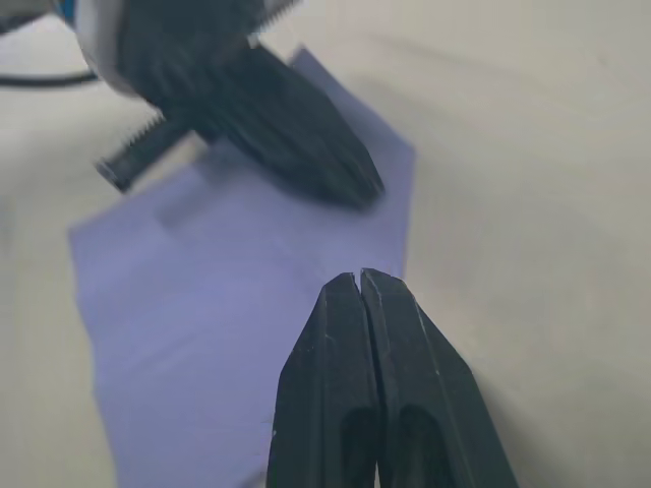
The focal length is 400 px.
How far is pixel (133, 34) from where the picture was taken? 12.6 cm
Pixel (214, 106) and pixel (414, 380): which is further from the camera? pixel (214, 106)
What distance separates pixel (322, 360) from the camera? 6.3 cm
